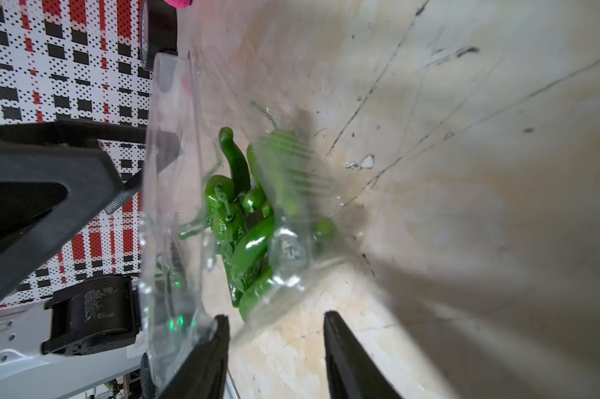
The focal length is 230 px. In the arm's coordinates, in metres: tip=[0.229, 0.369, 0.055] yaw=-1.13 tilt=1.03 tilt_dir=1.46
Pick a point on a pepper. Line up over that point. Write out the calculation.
Pepper: at (249, 252)
Spot straight below the gripper: (348, 304)
Gap right in the picture ≈ -0.025 m
Gap up in the picture ≈ 0.027 m
Picture right, in the arm's axes = (cos(yaw), sin(yaw)) = (cos(-1.13), sin(-1.13)) = (0.427, -0.904)
Picture up, in the arm's axes = (-sin(yaw), cos(yaw)) = (0.904, 0.427)
Move = gap right × picture right + gap up × picture up = -0.025 × (0.427, -0.904) + 0.027 × (0.904, 0.427) = (0.014, 0.034) m
Goal = tip + move = (0.229, 0.369) + (0.014, 0.034) = (0.243, 0.403) m
Distance to move = √(0.014² + 0.034²) = 0.037 m
Lined up before the move (within 0.02 m)? 0.037 ≥ 0.02, so no
